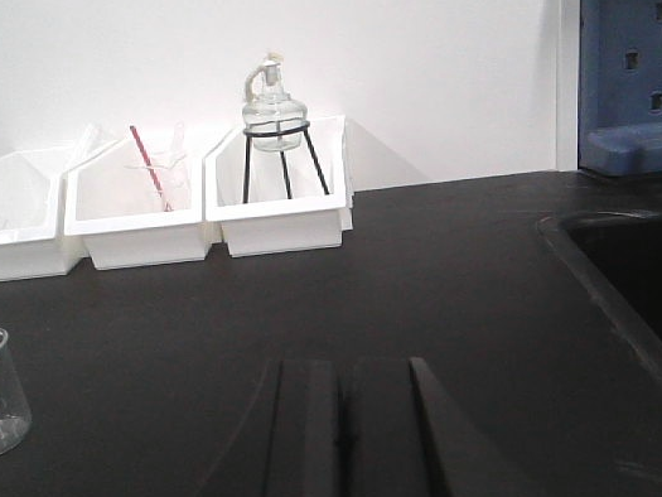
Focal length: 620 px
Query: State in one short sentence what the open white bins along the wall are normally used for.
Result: They are normally used for storing and organizing small items.
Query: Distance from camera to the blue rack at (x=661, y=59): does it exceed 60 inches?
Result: No
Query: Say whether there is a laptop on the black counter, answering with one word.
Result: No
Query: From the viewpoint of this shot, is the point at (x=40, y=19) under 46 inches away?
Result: Yes
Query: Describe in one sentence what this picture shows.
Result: A black countertop has white bins lined up along a white wall, with a glass burner-like vessel on a black tripod stand in one bin, a clear glass container at the left edge, and a sink and a blue object on the right.
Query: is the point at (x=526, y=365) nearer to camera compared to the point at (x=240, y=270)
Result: Yes
